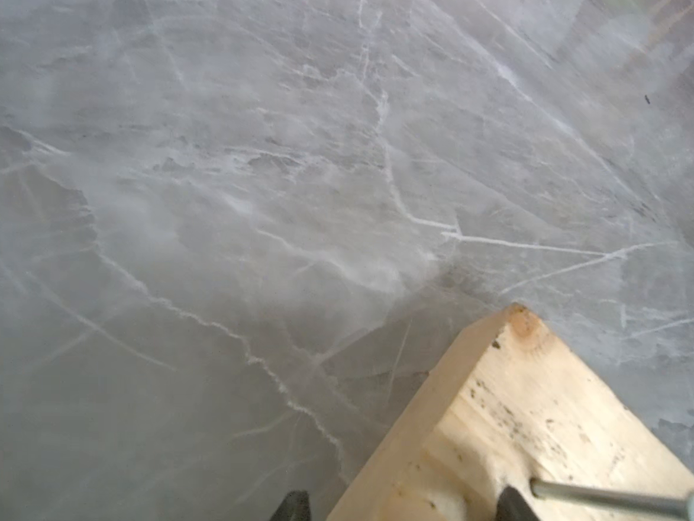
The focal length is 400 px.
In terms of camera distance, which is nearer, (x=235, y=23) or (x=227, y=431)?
(x=227, y=431)

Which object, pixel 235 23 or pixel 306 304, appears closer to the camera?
pixel 306 304

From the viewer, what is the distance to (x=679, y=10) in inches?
10.76

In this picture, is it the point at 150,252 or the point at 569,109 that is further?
the point at 569,109

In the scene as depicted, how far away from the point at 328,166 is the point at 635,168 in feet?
0.559

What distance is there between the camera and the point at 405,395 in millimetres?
136

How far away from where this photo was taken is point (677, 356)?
166mm

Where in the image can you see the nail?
(620,501)

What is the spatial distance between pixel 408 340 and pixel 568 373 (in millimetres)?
56

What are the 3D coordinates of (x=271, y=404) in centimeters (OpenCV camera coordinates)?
(-2.3, 4.3, 12.8)

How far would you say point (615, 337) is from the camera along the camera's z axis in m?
0.163

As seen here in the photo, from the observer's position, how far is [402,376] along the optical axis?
5.45 inches

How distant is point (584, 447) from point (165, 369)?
12.4 cm

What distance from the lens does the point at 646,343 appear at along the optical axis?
16.5cm

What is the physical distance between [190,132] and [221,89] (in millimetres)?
22

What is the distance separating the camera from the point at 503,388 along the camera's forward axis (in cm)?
10.2

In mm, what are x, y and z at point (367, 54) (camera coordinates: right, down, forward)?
(11, -88, 190)

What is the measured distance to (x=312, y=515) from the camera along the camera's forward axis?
118 millimetres
